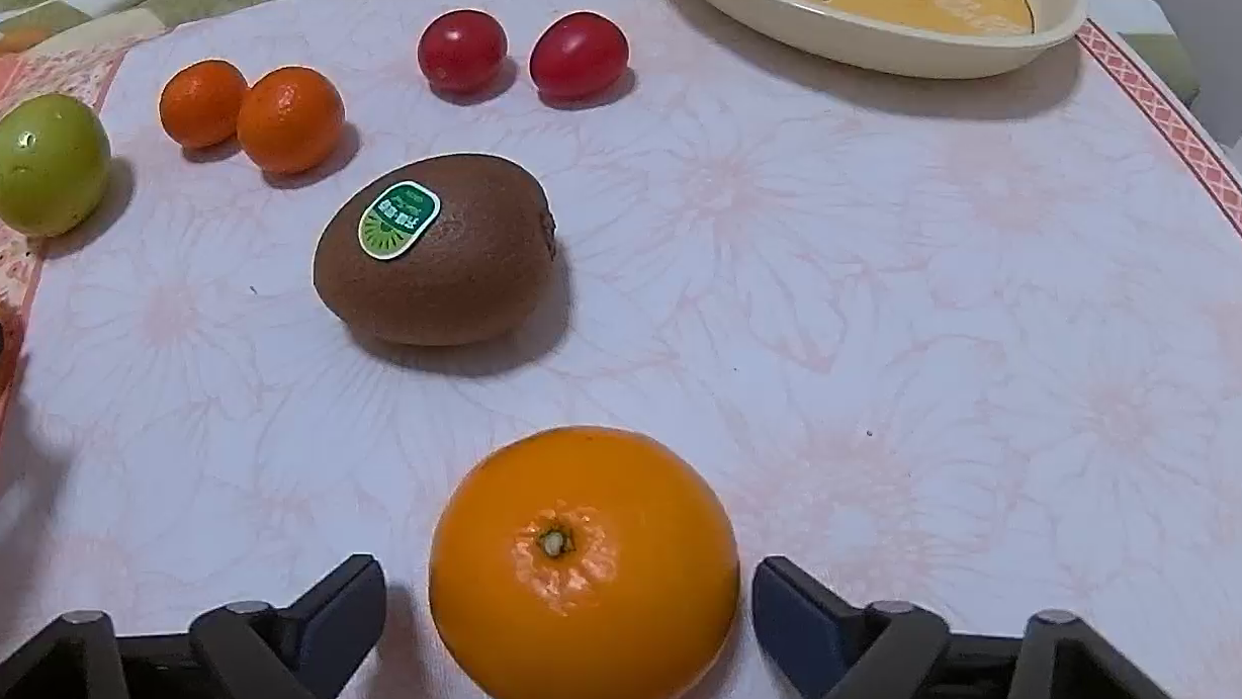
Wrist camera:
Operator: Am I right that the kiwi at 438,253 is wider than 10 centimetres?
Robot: No.
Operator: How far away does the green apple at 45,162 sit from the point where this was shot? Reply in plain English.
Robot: Estimated at 21.2 centimetres.
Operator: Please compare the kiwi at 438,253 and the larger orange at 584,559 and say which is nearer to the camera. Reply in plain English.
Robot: I'd say the larger orange.
